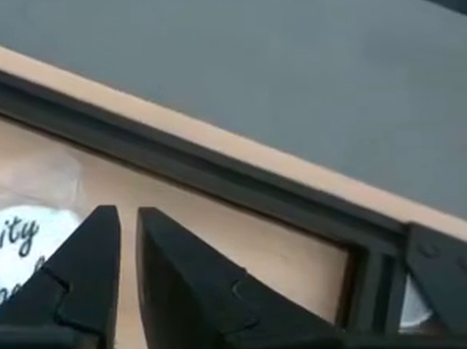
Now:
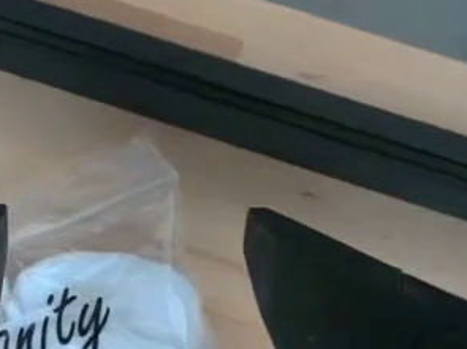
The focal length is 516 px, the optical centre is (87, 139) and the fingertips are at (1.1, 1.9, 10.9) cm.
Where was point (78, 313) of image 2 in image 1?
[21, 227]
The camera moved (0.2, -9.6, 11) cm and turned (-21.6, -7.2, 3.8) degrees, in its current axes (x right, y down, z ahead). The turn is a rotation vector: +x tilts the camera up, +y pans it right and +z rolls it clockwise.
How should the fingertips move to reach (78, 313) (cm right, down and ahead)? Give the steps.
Same point in image 1: (21, 227)
Lens distortion: small
With the camera's turn undone = (21, 227) rotated by (21.6, 7.2, -3.8) degrees = (86, 32)
Parallax in y = 32 - 313 = -281 px
Pixels from centre = 32 - 139 = -107 px
Depth = (focal length * move down - pixels from centre * move ahead) / parallax = (516 * (-9.6) - (-107) * 11) / (-281) = (-4953.6 - (-1177)) / (-281) = -3776.6 / (-281) = 13.4 cm
Right of the camera = (x - centre x) * depth / focal length = (78 - 87) * 13.4 / 516 = -0.2 cm
Down from the camera = (y - centre y) * depth / focal length = (313 - 139) * 13.4 / 516 = 4.5 cm
From the fingertips = (right, down, depth) - fingertips = (-0.2, 4.5, 13.4) - (1.1, 1.9, 10.9) = (-1.3, 2.6, 2.5) cm
Would closing now pinch that exact spot? no
